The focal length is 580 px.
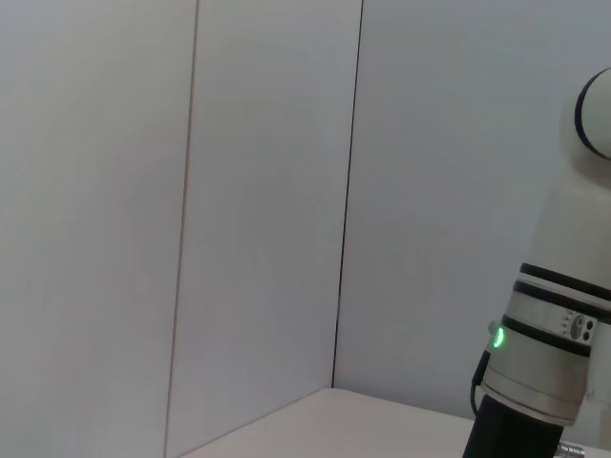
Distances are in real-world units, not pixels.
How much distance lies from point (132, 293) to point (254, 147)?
23.7cm

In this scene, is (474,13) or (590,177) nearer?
(590,177)

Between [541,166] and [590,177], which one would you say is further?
[541,166]

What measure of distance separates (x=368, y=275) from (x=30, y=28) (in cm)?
60.8

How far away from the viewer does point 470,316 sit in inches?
33.24

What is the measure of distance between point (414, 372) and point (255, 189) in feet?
1.285

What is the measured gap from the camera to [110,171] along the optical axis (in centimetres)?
49.6

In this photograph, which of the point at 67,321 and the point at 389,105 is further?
the point at 389,105

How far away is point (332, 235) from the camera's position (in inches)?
34.78

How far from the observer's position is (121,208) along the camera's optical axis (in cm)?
51.1

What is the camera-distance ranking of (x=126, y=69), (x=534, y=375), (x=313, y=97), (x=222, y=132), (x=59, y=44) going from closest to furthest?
(x=534, y=375)
(x=59, y=44)
(x=126, y=69)
(x=222, y=132)
(x=313, y=97)

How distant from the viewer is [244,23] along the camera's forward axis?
2.116ft

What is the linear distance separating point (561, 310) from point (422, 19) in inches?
25.12

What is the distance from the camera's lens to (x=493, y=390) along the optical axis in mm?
367

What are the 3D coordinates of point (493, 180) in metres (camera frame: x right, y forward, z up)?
(0.277, 0.834, 0.073)

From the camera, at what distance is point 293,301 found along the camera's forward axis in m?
0.798

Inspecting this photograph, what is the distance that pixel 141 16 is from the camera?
1.678ft

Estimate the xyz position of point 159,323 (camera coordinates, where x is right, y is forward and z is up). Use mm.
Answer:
(-136, 569, -90)

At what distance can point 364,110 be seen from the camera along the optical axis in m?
0.904

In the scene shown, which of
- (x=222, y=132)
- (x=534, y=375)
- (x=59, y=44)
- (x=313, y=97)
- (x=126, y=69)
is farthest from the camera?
(x=313, y=97)

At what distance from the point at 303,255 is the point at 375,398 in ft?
0.848

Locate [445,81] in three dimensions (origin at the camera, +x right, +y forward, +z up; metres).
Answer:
(0.215, 0.859, 0.221)

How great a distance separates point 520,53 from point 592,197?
53.8cm
